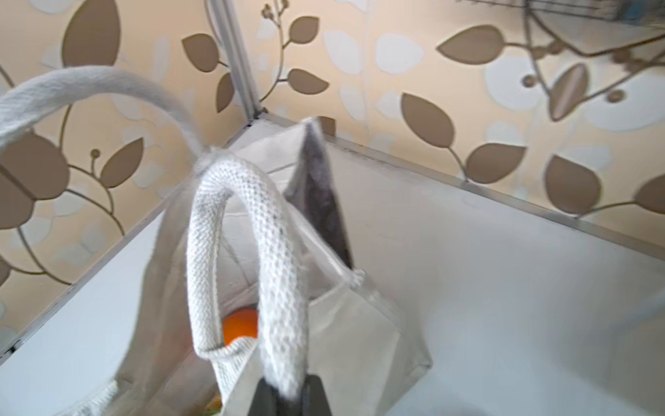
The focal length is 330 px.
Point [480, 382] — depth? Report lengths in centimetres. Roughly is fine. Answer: 42 centimetres.
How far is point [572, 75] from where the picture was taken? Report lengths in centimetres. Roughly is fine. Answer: 44 centimetres.
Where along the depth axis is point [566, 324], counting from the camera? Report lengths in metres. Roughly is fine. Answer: 0.45 metres.
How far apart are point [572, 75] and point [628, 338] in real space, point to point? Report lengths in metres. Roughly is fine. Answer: 0.30 metres.
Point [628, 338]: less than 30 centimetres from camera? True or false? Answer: False.
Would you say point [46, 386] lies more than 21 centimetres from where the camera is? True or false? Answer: True.
